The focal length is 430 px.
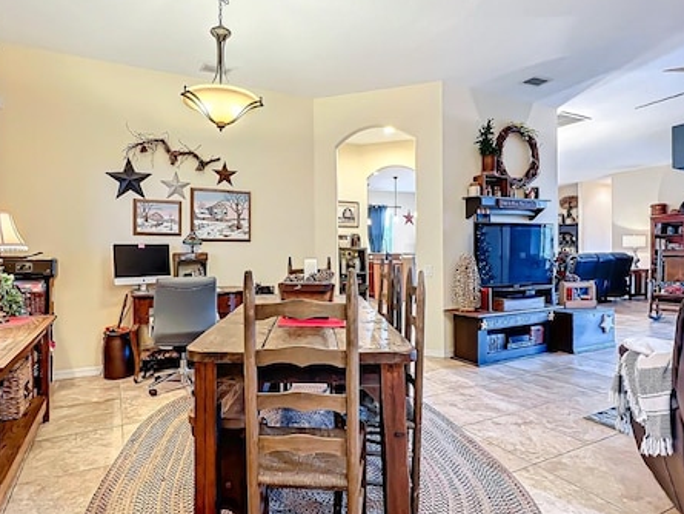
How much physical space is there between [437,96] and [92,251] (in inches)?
157

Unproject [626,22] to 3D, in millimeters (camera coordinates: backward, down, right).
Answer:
(-3691, -1891, 2262)

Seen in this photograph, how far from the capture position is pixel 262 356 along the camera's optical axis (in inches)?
56.5

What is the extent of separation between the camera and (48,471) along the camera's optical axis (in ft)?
7.31

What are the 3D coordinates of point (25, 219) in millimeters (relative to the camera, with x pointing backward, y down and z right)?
(-3706, -348, -2926)

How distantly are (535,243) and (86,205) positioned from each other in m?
5.04

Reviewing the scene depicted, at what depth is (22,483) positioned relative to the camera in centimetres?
210

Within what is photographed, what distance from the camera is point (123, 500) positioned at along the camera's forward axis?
2.00m

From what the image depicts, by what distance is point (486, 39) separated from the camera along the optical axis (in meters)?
3.91

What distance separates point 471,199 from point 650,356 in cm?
316

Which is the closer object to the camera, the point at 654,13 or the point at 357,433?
the point at 357,433

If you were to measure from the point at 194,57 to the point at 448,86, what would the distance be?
2.74m

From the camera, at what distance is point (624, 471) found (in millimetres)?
2545

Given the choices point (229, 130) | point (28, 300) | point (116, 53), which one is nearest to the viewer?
point (28, 300)

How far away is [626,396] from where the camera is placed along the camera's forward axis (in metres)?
2.27

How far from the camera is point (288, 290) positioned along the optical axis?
2974 millimetres

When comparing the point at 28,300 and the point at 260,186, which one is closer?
the point at 28,300

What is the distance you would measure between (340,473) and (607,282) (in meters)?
9.76

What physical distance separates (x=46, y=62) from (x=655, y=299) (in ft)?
31.5

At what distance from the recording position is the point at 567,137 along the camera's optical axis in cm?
755

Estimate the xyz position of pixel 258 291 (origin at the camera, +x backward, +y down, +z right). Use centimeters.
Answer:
(-449, 36, -89)

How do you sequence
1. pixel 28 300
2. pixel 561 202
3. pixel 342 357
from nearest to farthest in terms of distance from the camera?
1. pixel 342 357
2. pixel 28 300
3. pixel 561 202

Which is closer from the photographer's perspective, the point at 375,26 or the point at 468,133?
the point at 375,26
